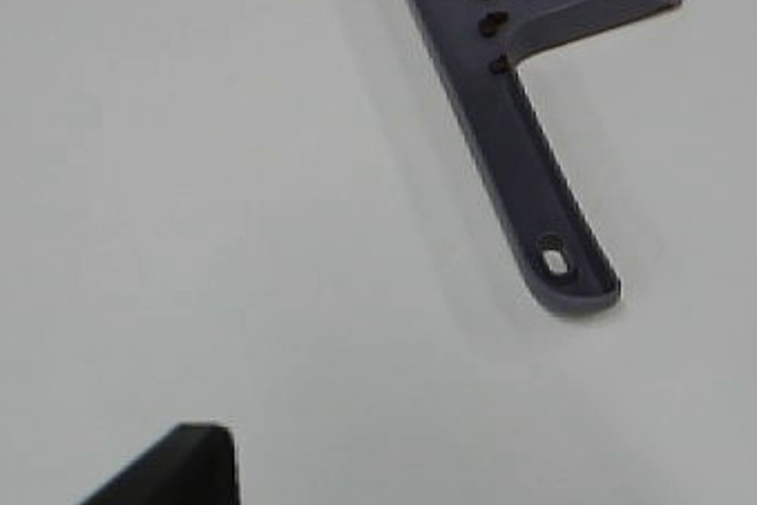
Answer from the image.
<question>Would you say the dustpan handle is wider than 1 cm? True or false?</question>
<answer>True.</answer>
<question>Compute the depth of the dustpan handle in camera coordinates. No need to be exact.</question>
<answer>I'd say 42 cm.</answer>
